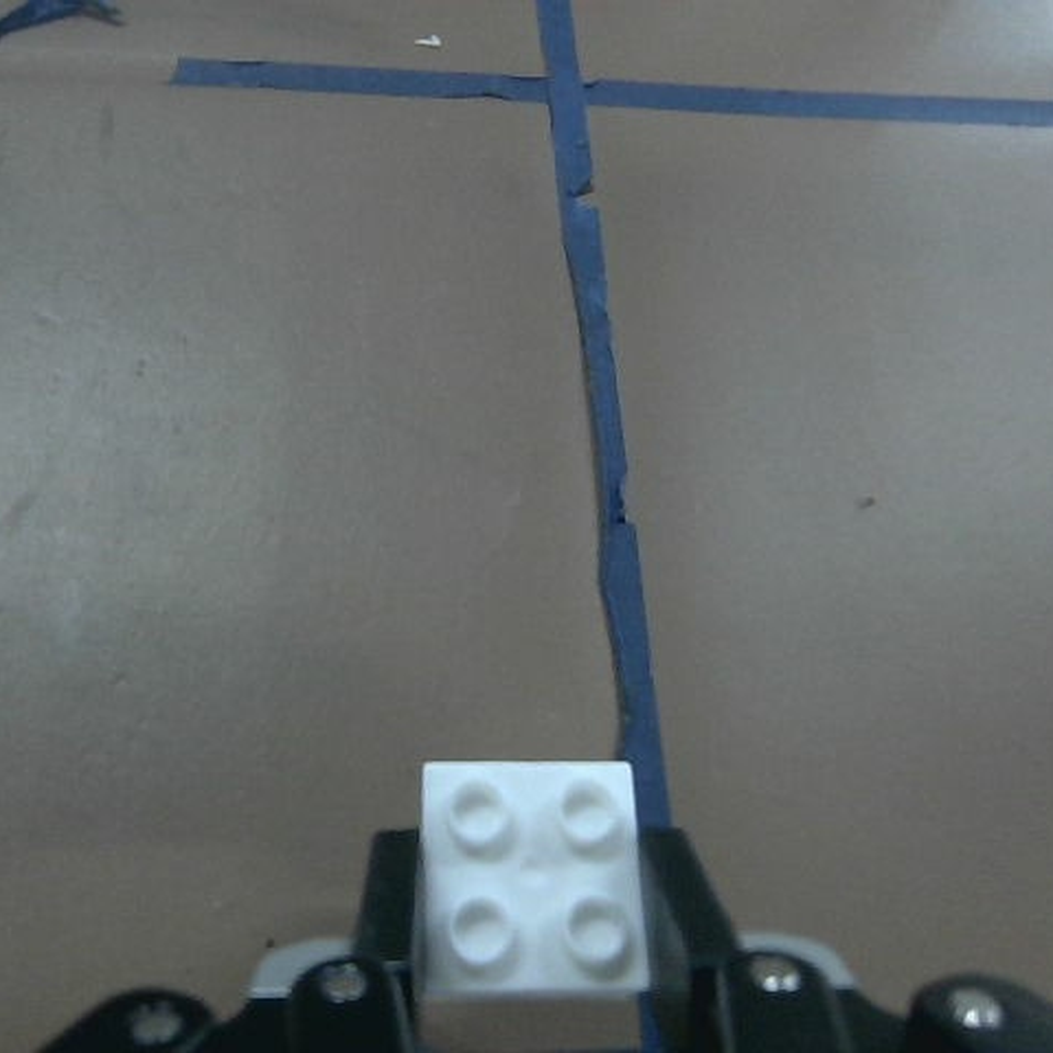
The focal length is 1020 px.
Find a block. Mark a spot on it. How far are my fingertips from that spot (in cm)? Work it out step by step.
Where the fingertips would meet: at (529, 894), depth ≈ 16.0 cm
Block: at (529, 861), depth ≈ 14.8 cm
Ahead = object depth − fingertip depth = 14.8 − 16.0 = -1.2 cm
Right of the fingertips ≈ -0.1 cm
Down from the fingertips ≈ -0.9 cm
Total distance = √(ahead² + right² + down²) = √((-1.2)² + (-0.1)² + (-0.9)²) = 1.5 cm
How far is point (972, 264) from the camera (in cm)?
26.7
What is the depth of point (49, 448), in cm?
21.9
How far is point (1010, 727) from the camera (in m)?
0.212
